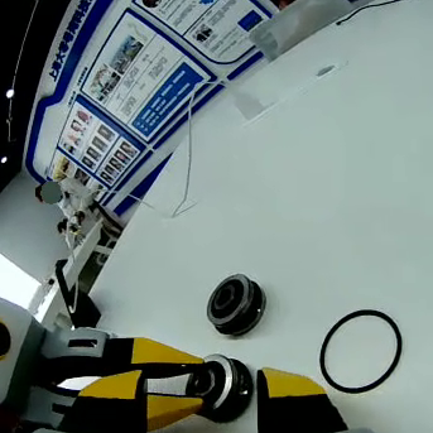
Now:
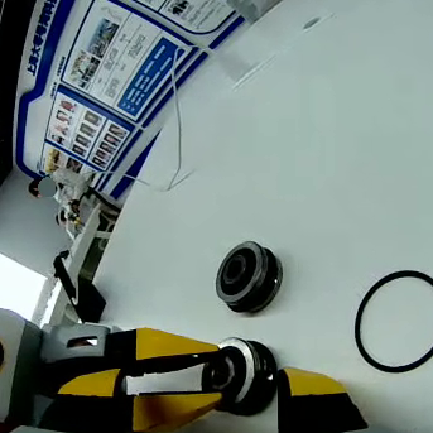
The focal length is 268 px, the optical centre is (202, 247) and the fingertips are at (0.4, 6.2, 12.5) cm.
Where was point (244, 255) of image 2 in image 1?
[233, 285]
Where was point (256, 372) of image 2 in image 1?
[234, 385]
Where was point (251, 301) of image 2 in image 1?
[235, 325]
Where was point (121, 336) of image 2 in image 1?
[119, 342]
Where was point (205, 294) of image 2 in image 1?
[195, 316]
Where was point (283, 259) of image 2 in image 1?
[267, 292]
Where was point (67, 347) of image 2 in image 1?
[68, 346]
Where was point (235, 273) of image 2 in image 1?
[224, 300]
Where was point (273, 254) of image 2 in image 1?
[259, 287]
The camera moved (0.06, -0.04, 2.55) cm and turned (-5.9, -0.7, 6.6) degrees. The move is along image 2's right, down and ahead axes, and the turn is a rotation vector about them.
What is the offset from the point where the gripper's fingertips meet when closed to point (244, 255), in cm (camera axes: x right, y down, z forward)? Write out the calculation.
Same point in image 1: (233, 285)
Lens distortion: small
With the camera's turn undone = (233, 285) rotated by (5.9, 0.7, -6.6) degrees = (239, 253)
Disparity in x = 239 − 244 = -5 px, too small to triangulate
Depth ≈ 16.4 cm
Right of the camera = (x − centre x) × depth / focal length = (244 − 202) × 16.4 / 268 = 2.6 cm
Down from the camera = (y − centre y) × depth / focal length = (255 − 247) × 16.4 / 268 = 0.5 cm
From the fingertips = (right, down, depth) − fingertips = (2.6, 0.5, 16.4) − (0.4, 6.2, 12.5) = (2.2, -5.7, 3.9) cm
If I closed now, would that point be between the fingertips? no
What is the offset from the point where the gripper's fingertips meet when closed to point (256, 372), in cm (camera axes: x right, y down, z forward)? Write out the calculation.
Same point in image 1: (234, 385)
Lens distortion: too large to triangulate
Depth ≈ 11.8 cm
Right of the camera ≈ 2.6 cm
Down from the camera ≈ 6.1 cm
From the fingertips = (right, down, depth) − fingertips = (2.6, 6.1, 11.8) − (0.4, 6.2, 12.5) = (2.2, -0.1, -0.7) cm
If I closed now, would that point be between the fingertips? maybe
